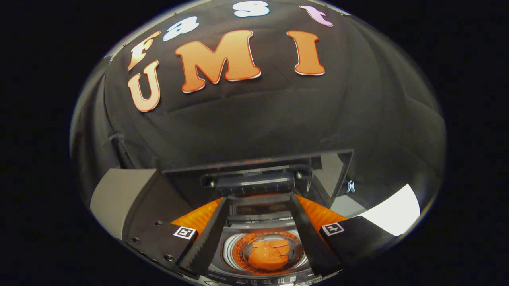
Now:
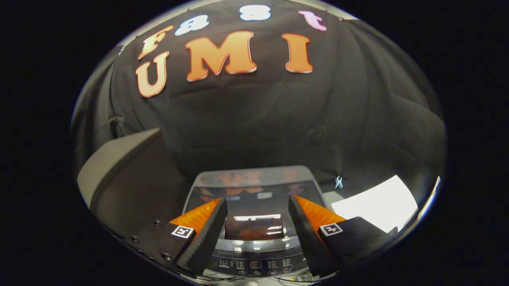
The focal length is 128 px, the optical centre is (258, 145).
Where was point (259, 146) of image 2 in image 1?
[269, 158]
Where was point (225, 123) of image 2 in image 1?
[231, 137]
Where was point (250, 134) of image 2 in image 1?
[259, 147]
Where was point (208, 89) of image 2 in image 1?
[208, 101]
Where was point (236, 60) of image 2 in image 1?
[236, 64]
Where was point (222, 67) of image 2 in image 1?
[221, 74]
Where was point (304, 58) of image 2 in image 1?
[315, 58]
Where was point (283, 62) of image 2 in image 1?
[291, 65]
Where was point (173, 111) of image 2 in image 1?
[173, 126]
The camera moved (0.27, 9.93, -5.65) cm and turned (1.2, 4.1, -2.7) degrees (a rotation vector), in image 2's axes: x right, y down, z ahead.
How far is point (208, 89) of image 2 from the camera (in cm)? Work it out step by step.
Same point in image 1: (208, 101)
Lens distortion: too large to triangulate
Depth by eye ~ 57.6 cm
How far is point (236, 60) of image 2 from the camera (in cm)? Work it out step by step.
Same point in image 1: (236, 64)
Lens distortion: too large to triangulate
Depth by eye ~ 49.7 cm
